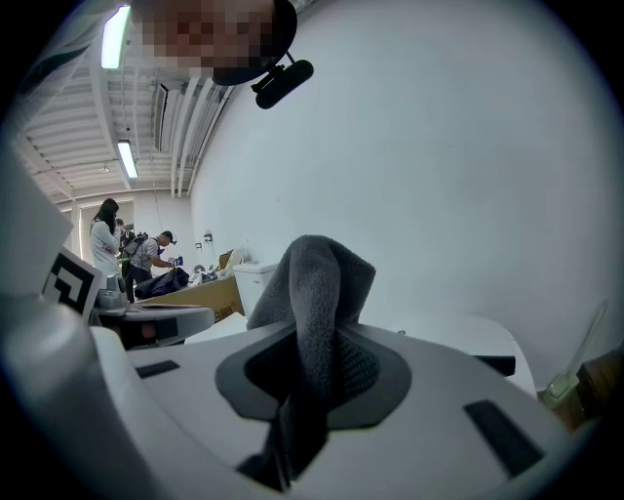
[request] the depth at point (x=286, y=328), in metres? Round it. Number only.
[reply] 0.09
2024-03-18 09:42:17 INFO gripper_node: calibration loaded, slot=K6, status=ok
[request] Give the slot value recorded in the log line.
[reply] K6
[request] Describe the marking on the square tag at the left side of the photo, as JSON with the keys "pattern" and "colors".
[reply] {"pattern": "blocky square fiducial-style marker", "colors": ["black", "white"]}
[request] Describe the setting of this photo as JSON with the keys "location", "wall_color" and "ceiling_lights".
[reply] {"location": "indoor room", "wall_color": "white", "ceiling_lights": "long tube-style lights"}
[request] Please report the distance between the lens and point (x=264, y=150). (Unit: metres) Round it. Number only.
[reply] 0.74
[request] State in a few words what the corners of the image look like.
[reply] Dark, with fisheye vignetting
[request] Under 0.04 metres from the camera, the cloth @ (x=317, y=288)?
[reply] No
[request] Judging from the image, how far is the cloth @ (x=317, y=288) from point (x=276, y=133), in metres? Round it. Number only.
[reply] 0.88
